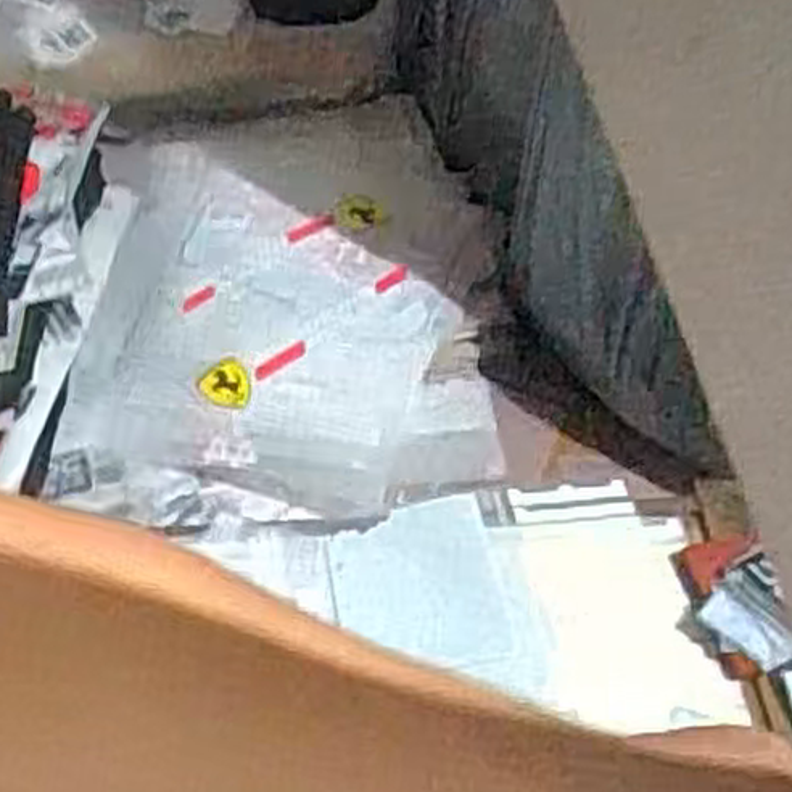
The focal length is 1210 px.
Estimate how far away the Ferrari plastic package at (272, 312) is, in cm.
91.0
